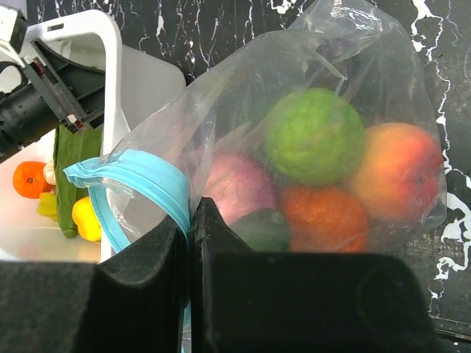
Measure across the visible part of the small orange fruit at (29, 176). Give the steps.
Actual span ~ 7.3 cm
Edges: (24, 162), (37, 199)
Apparent span = sqrt((37 - 24)**2 + (199 - 162)**2) = 39 px
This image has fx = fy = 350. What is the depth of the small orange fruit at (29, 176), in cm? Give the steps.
Distance from the camera = focal length * actual span / apparent span = 350 * 7.3 / 39 = 65.5 cm
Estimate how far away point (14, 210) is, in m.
0.629
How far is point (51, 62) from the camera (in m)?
0.369
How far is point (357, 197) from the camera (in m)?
0.242
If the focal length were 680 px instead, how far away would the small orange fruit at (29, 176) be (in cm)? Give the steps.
Distance from the camera = focal length * actual span / apparent span = 680 * 7.3 / 39 = 127.3 cm
